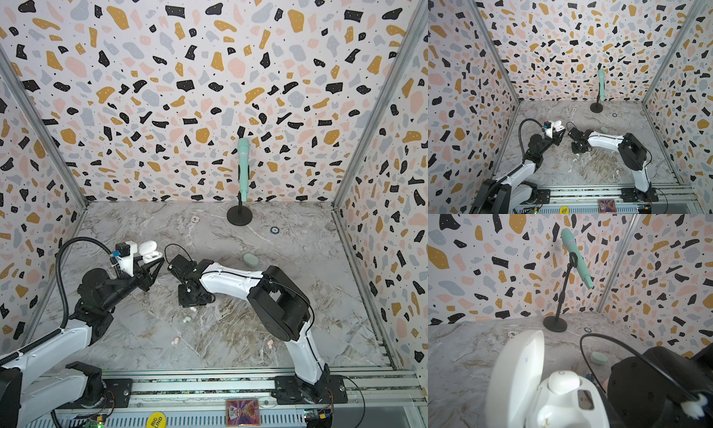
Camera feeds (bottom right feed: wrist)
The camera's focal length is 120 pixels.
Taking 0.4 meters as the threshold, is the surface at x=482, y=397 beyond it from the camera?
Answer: No.
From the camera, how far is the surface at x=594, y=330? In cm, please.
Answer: 63.7 centimeters.
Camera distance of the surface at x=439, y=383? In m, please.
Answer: 0.239 meters.
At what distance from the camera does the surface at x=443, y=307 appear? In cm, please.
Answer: 37.8 centimeters.
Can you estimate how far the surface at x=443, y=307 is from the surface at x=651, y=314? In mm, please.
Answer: 942 millimeters.
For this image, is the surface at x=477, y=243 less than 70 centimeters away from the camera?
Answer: Yes.
